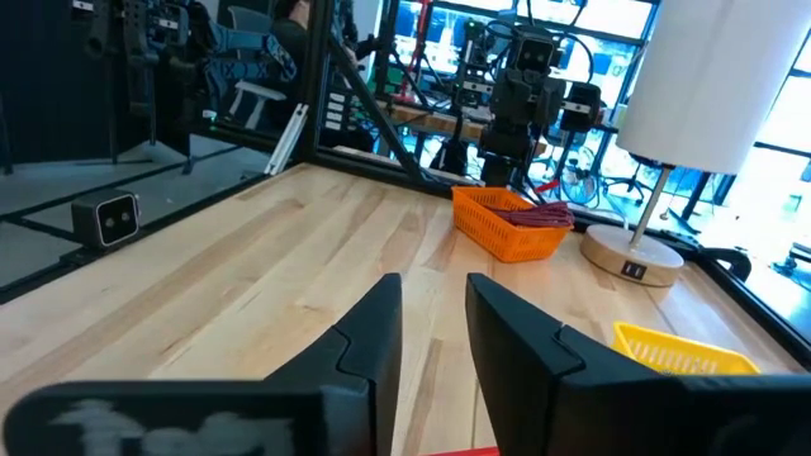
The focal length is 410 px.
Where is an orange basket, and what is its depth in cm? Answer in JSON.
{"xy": [513, 242], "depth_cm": 53.3}
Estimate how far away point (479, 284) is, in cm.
10.3
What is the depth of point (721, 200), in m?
4.565
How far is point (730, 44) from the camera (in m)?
0.461
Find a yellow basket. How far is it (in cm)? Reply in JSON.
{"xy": [674, 355], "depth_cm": 34.1}
